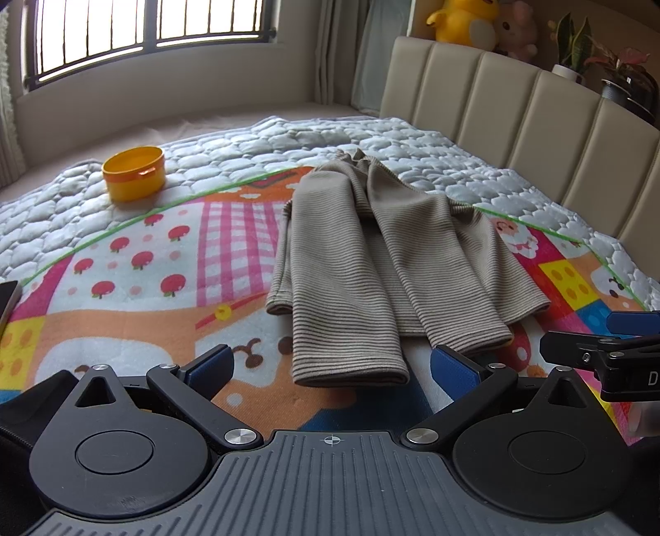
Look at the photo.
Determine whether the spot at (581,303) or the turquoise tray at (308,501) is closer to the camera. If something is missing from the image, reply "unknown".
unknown

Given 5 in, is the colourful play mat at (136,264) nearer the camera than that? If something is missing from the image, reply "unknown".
No.

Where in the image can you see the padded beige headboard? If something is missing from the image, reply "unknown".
(536,115)

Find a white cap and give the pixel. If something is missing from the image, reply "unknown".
unknown

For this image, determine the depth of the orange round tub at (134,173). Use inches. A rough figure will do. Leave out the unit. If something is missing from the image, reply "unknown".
16

